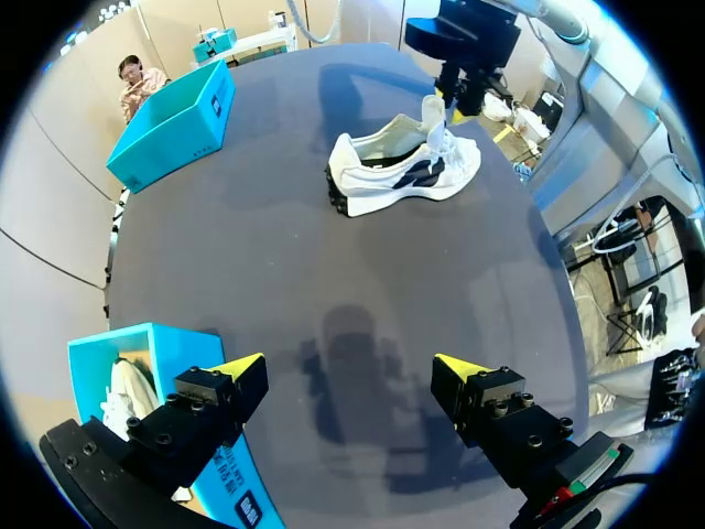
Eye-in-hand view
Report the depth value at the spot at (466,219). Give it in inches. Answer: 14
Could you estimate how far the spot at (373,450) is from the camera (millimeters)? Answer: 247
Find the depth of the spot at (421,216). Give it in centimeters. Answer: 36
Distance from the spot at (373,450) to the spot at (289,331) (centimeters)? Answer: 21
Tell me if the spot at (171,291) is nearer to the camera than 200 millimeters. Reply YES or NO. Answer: NO.
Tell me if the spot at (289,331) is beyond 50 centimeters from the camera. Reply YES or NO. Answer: NO.
